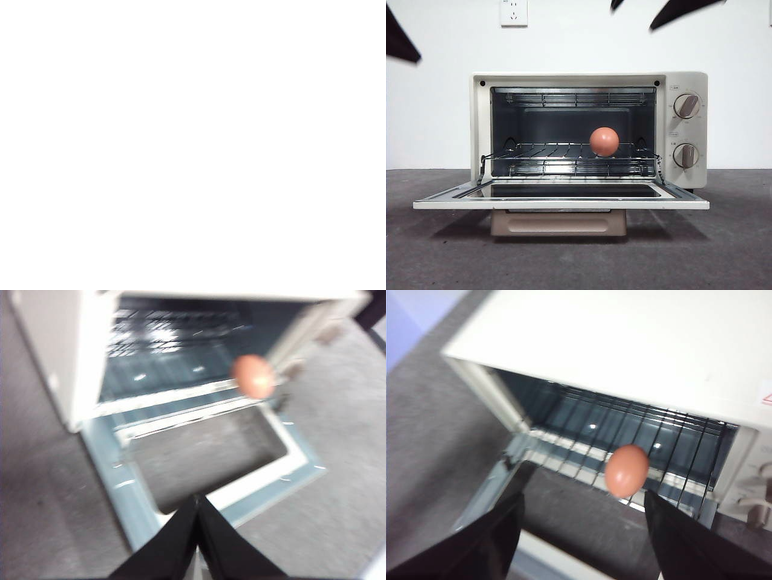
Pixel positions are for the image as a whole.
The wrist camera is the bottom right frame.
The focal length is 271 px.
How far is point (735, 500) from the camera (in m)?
0.264
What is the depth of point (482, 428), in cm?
49.8
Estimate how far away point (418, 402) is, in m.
0.581
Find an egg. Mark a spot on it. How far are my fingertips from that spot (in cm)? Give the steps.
Where the fingertips would meet: pixel (585, 499), depth ~ 12.3 cm
Egg: pixel (626, 470), depth ~ 28.2 cm
Ahead = object depth - fingertip depth = 28.2 - 12.3 = 15.9 cm
Right of the fingertips ~ 4.4 cm
Down from the fingertips ~ 0.8 cm
Total distance = sqrt(ahead**2 + right**2 + down**2) = sqrt(15.9**2 + 4.4**2 + 0.8**2) = 16.5 cm
